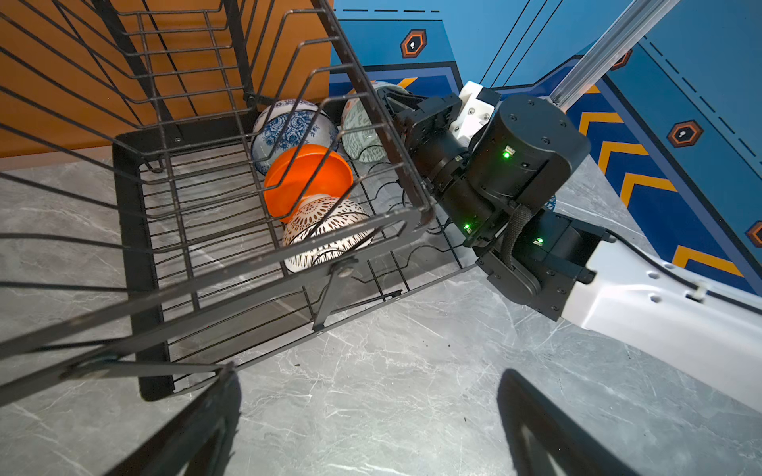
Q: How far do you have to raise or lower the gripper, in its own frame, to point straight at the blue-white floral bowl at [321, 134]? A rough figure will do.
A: 0.04 metres up
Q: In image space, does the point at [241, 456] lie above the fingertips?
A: No
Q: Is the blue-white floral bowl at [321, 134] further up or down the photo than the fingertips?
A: Up
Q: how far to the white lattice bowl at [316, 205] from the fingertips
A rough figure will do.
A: Roughly 0.22 metres
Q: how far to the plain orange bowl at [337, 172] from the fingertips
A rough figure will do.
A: Roughly 0.27 metres
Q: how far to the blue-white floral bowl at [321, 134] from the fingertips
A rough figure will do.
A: Roughly 0.30 metres
